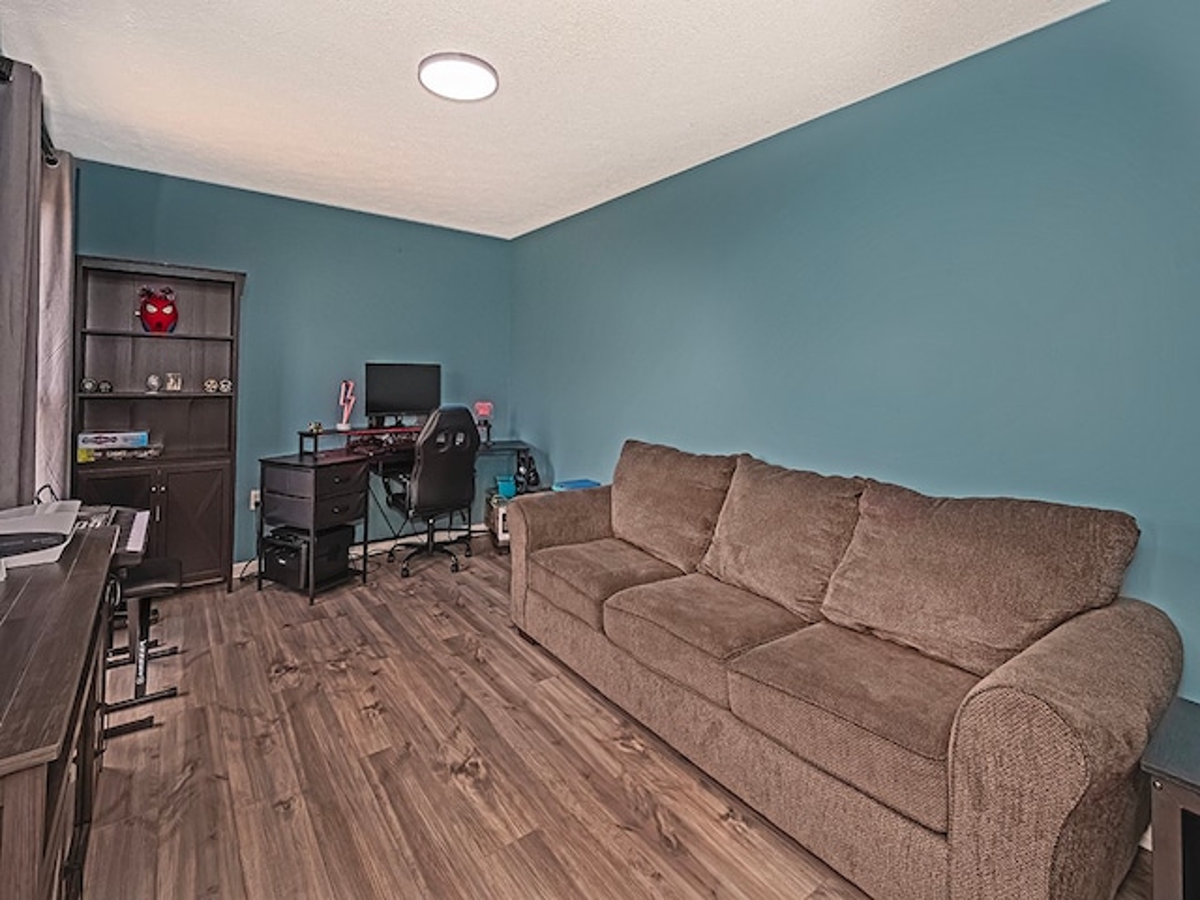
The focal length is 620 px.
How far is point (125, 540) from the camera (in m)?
2.14
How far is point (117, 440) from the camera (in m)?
3.36
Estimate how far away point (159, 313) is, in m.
3.52
